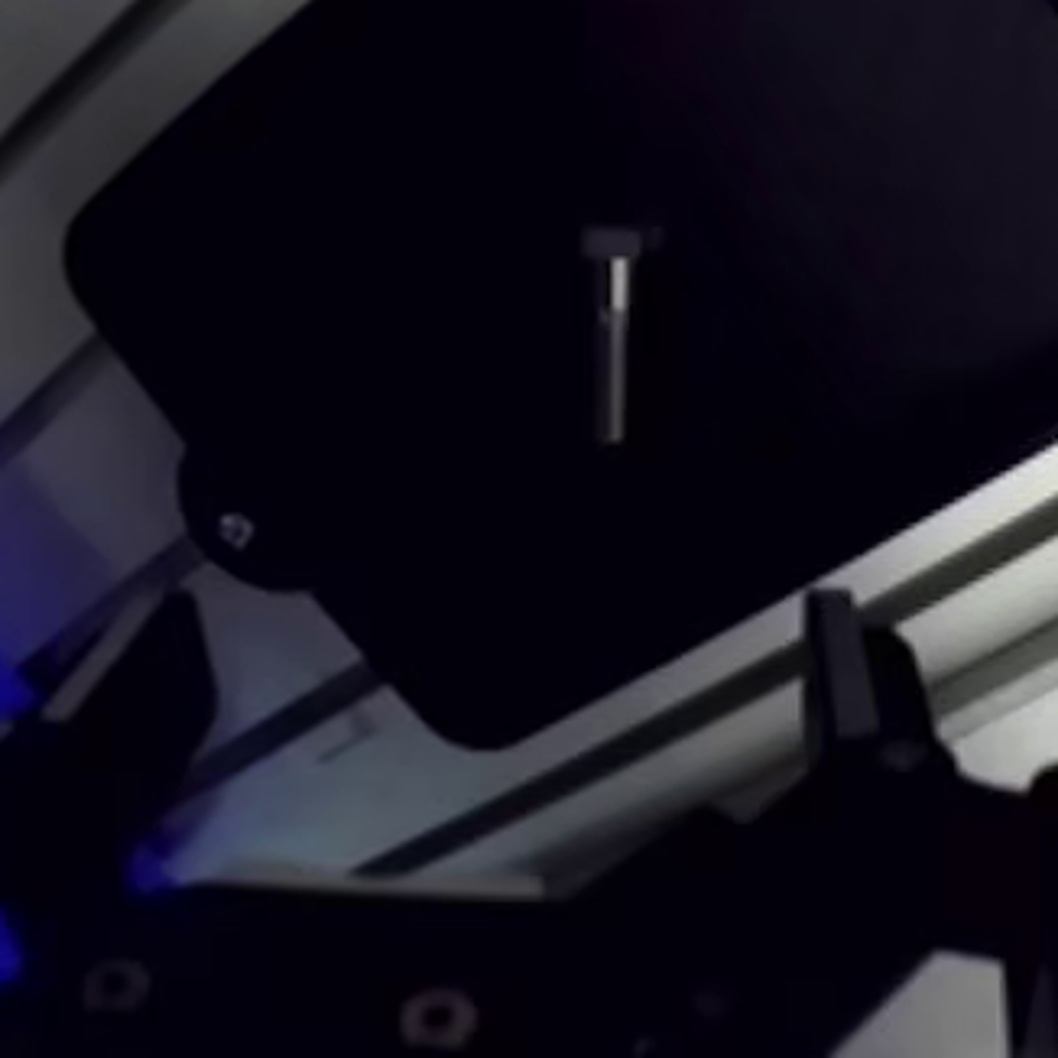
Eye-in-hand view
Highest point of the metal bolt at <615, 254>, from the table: 1.6 centimetres
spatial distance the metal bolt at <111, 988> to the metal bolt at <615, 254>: 16.4 centimetres
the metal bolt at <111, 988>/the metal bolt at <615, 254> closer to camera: the metal bolt at <111, 988>
